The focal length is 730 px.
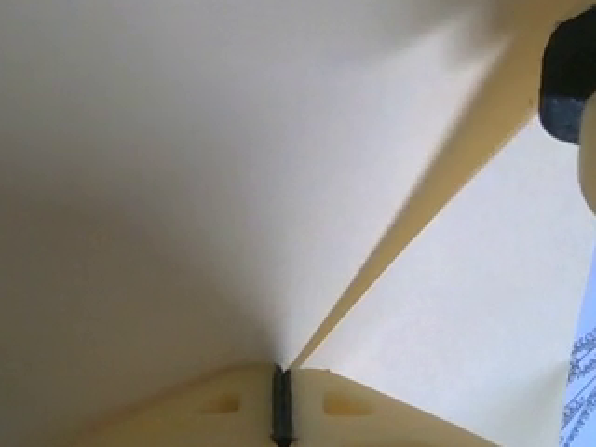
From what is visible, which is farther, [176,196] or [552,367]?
[552,367]

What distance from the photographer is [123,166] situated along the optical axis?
0.070 metres

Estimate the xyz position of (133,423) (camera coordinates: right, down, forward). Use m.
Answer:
(-0.017, 0.021, 0.078)

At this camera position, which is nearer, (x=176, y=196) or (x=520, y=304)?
(x=176, y=196)

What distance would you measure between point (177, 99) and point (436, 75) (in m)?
0.037

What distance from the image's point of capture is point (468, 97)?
0.097 m

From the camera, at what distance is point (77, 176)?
6.7 cm

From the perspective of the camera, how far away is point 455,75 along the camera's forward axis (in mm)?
94

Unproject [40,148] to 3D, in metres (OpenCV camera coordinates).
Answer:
(-0.023, -0.007, 0.064)

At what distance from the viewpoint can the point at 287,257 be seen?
8.9 cm

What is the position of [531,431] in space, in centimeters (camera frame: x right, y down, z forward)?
(4.8, 4.2, 15.6)

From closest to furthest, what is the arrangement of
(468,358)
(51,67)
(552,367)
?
(51,67), (468,358), (552,367)

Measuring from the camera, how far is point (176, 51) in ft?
0.223

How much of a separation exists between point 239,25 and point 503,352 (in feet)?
0.286

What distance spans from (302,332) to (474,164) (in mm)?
34

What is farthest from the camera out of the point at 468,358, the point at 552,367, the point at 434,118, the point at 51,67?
the point at 552,367

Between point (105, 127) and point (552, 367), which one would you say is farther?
point (552, 367)

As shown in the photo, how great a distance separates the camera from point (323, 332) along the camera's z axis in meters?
0.100

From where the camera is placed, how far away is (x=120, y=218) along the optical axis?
72 millimetres

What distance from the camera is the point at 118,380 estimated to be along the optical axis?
0.081 meters

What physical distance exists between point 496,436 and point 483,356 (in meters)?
0.026

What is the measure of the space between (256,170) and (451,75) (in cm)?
3.1

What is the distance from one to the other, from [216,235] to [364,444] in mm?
26
